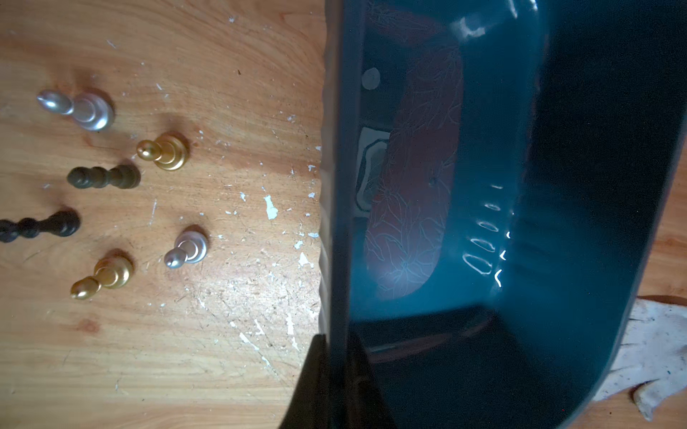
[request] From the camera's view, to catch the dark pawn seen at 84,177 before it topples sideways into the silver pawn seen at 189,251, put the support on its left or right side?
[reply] Right.
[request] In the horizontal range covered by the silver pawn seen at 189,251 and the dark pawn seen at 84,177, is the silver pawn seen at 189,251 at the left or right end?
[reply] Right.
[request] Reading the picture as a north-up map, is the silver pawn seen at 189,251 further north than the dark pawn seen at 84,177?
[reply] No.
